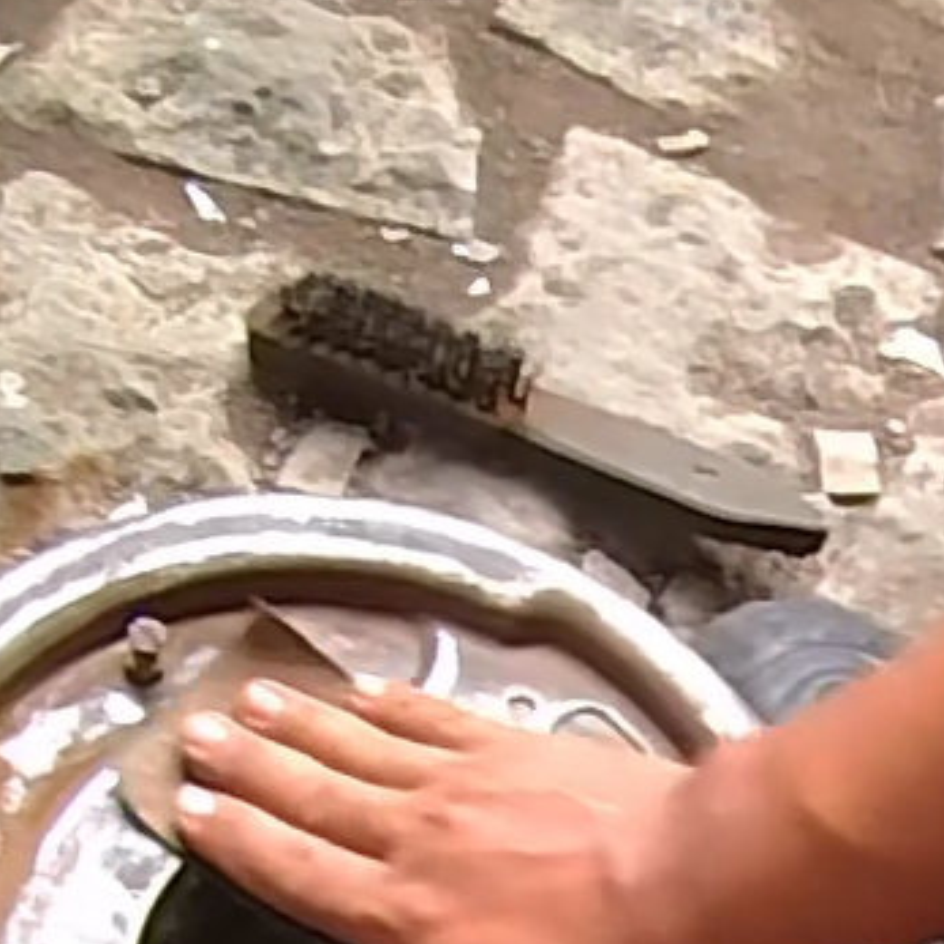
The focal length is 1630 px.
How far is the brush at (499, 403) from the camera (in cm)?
63.9
